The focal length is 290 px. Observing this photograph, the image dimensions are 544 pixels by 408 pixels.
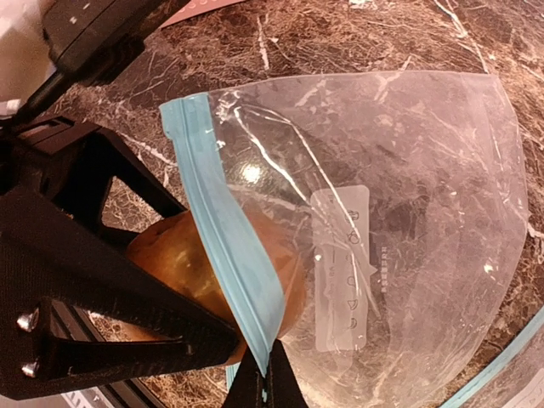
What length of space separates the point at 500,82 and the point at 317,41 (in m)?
0.196

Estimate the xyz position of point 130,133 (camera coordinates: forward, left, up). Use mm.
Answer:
(293, 148, 78)

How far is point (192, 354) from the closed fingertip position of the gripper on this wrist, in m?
0.027

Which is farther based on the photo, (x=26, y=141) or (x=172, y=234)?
(x=172, y=234)

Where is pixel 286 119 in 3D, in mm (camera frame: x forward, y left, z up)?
(250, -20, 75)

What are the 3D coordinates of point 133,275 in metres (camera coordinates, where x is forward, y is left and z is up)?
(0.065, 0.032, -0.017)

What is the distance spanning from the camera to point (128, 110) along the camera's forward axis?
0.991ft

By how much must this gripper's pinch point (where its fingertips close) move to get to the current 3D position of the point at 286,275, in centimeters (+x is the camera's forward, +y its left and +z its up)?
(0.6, -0.7, 2.7)

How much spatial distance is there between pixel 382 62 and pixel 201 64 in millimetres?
189

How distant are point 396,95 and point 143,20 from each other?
0.230 m

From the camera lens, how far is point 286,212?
233 mm

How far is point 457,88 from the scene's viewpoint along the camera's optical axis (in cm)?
21.9

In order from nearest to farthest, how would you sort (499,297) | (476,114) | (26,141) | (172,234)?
(26,141), (172,234), (499,297), (476,114)

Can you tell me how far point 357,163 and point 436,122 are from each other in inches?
3.34

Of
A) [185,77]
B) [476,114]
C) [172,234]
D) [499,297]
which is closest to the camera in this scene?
[172,234]

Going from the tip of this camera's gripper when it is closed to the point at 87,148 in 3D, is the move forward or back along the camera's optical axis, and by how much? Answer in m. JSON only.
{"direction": "forward", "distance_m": 0.019}

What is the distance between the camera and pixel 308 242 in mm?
225

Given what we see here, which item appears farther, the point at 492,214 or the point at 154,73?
the point at 154,73

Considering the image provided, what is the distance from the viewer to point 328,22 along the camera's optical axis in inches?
10.44

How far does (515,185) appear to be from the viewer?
0.190 meters

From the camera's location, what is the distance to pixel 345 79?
24.7cm

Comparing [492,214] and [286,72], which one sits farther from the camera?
[286,72]

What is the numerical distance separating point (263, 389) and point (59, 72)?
10.5cm

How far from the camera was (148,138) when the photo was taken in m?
0.285

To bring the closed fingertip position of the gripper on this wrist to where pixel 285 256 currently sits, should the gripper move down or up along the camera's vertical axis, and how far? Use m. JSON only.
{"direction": "up", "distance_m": 0.033}

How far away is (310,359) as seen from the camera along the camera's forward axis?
0.671ft

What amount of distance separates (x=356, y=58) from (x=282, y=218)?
171mm
